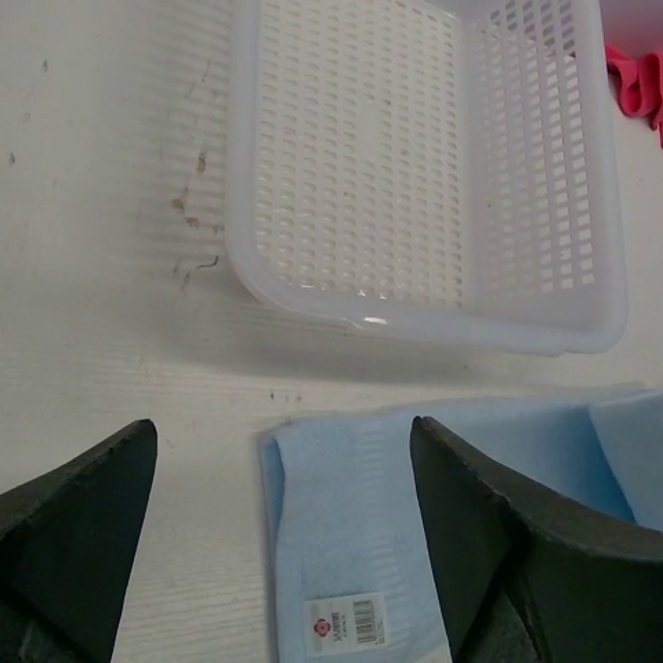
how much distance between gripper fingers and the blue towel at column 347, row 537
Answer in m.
0.219 metres
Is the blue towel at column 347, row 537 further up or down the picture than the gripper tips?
down
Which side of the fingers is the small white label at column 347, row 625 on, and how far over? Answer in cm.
2.9 centimetres to the right
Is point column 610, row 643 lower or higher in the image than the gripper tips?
lower
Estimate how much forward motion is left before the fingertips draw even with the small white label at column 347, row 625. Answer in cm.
0.6 centimetres
